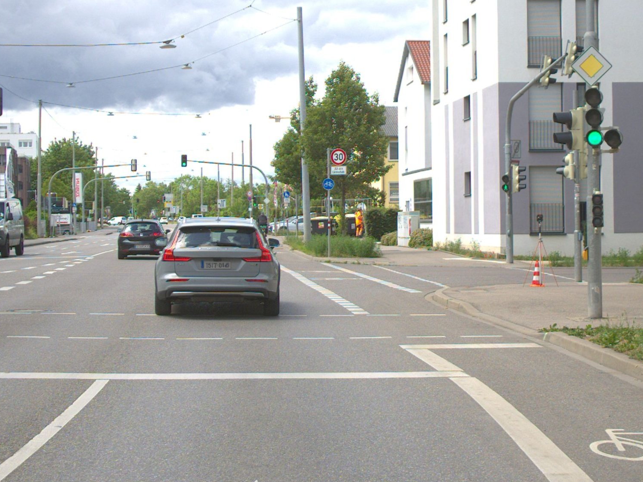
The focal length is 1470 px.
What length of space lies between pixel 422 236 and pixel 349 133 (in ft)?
38.7

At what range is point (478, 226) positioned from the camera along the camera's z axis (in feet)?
185

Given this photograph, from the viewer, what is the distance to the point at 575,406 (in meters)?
12.1

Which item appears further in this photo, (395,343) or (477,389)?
(395,343)

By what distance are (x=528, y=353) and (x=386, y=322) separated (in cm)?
522

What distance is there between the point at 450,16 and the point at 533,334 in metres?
44.9

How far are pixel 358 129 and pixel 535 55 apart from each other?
30.9 ft

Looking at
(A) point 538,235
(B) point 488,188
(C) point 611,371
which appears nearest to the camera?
(C) point 611,371

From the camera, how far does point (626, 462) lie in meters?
9.31

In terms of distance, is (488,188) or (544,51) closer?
(544,51)

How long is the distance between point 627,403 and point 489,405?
1.13 meters

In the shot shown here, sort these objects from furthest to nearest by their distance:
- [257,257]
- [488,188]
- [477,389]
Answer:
[488,188] > [257,257] > [477,389]

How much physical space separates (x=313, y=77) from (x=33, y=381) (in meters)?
54.8

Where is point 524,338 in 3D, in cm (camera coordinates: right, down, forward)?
(257, 123, 1871)

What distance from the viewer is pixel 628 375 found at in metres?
14.3

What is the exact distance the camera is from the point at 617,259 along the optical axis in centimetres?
4535

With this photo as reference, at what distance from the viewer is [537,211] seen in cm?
5042

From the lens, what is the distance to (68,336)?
18808mm

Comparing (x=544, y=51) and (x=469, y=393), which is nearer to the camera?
(x=469, y=393)

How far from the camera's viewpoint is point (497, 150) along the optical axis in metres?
52.8

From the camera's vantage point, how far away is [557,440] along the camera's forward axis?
10.2 m

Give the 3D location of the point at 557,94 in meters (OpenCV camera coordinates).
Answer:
(8.13, -5.02, 50.66)

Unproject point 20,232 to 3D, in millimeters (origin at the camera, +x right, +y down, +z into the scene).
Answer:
(-12220, -325, 59351)
